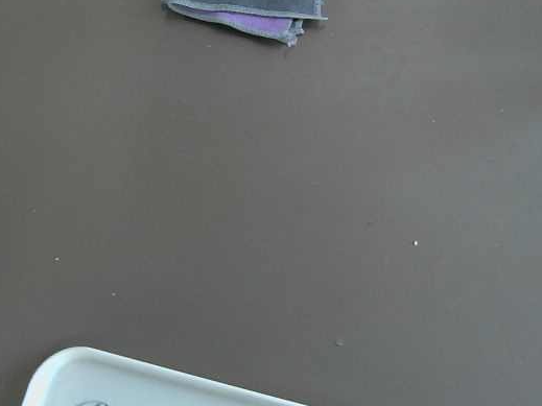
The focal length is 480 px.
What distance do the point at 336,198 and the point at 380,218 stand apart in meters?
0.038

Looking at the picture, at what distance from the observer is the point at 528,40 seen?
0.412 m

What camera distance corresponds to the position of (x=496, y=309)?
0.367 m

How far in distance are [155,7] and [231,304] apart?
0.261 metres

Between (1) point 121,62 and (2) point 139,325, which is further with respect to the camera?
(1) point 121,62

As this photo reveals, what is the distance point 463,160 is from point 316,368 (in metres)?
0.202

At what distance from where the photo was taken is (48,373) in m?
0.349

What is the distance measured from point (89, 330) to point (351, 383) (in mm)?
197

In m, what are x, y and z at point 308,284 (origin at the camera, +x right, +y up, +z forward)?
(0.029, -0.062, 0.371)

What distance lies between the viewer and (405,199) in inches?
15.11

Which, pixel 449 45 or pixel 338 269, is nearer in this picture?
pixel 338 269

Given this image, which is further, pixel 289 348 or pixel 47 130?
pixel 47 130

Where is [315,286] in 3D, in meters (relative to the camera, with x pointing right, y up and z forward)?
(0.034, -0.064, 0.371)

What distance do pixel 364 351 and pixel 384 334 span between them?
0.77 inches

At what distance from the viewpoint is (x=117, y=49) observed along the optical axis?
40.9cm

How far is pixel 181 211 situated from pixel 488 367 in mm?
260

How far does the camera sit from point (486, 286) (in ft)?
1.215

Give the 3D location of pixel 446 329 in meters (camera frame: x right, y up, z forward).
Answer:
(0.132, -0.095, 0.364)

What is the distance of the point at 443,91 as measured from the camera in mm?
402

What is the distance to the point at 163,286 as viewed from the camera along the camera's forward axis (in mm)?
371

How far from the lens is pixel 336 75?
405 millimetres
